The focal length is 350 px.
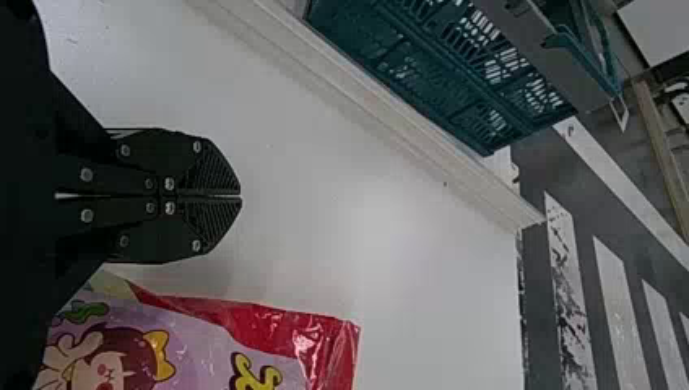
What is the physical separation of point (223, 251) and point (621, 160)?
5167 mm

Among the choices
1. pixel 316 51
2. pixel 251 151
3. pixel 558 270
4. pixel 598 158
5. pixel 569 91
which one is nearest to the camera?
pixel 251 151

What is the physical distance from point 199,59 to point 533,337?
2.035 metres

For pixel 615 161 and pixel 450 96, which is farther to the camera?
pixel 615 161

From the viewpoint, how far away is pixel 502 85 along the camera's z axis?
0.369 metres

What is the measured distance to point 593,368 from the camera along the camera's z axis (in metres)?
2.084

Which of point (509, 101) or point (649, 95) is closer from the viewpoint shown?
point (509, 101)

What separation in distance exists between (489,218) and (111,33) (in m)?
0.407

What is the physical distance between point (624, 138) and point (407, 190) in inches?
223.88

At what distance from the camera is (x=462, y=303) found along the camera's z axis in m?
0.347

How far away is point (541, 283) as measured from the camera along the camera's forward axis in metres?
2.015

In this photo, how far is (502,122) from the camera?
1.393 ft

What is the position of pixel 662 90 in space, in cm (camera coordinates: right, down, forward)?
(608.4, -201.6, 682.7)

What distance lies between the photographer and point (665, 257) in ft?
12.989

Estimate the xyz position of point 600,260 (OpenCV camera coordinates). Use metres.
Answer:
(1.934, 0.521, 2.702)

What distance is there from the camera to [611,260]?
9.363 feet

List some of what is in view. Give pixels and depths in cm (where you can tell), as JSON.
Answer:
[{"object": "bag", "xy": [195, 348]}, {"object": "side table", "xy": [366, 244], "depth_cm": 29.8}]

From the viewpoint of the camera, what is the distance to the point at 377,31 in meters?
0.330
